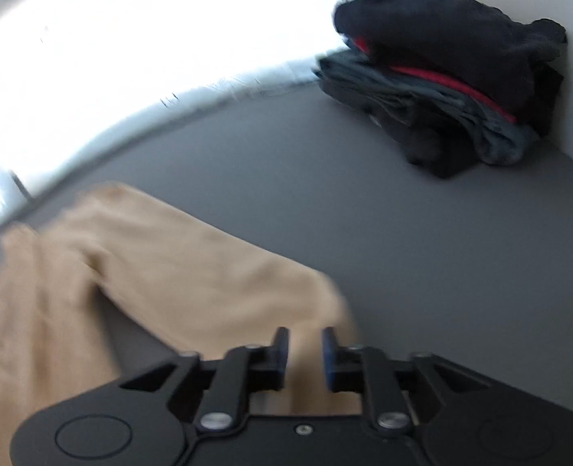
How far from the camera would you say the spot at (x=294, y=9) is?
50.5 cm
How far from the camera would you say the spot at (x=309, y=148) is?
39.3 cm
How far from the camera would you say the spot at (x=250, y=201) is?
32.9 cm
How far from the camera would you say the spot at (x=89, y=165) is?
50.2 cm
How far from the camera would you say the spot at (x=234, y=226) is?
30.4 cm
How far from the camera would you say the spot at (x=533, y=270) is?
20.3 cm
